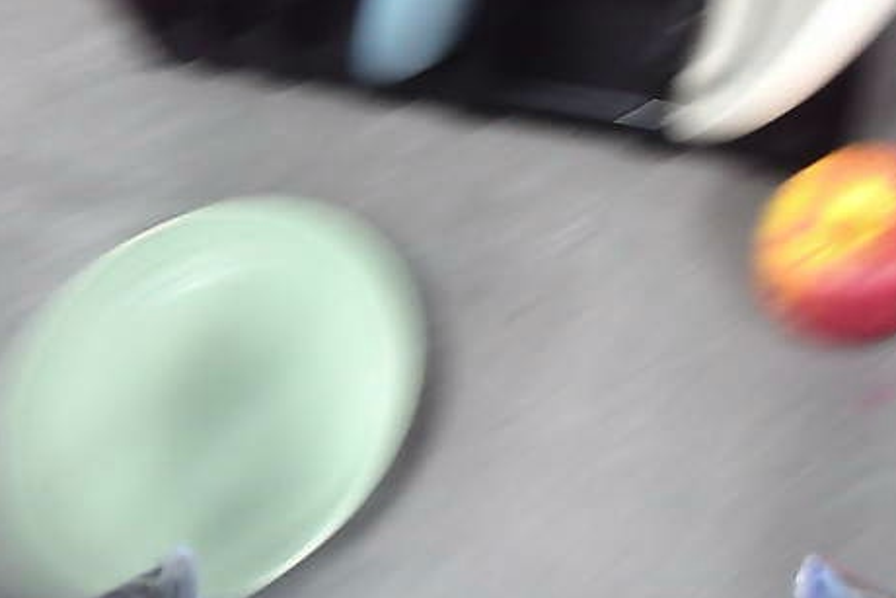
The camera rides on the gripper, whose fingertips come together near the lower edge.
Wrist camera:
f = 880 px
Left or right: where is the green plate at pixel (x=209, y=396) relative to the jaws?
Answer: left
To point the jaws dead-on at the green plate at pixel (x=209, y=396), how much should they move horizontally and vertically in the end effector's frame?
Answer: 14.5 cm left, then 7.8 cm down
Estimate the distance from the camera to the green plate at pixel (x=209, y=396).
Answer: about 43.6 cm
